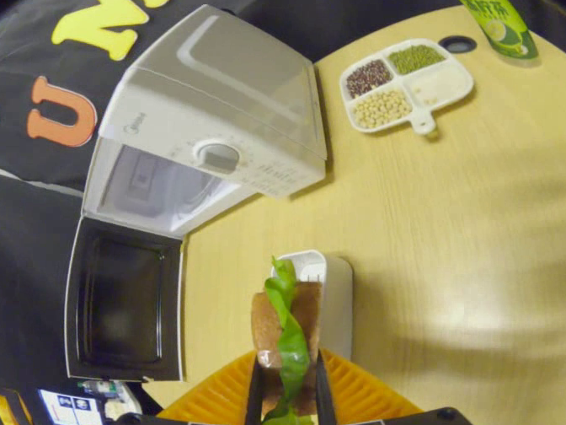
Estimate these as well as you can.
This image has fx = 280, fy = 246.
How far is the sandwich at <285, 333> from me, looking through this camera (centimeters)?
11.7

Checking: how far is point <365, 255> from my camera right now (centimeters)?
27.1

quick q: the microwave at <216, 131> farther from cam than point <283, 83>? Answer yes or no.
no

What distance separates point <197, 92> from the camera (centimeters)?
21.0

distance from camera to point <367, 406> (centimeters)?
7.5

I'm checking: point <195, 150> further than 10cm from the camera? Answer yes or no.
yes

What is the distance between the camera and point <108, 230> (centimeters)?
44.0

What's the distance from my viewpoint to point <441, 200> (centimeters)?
23.5

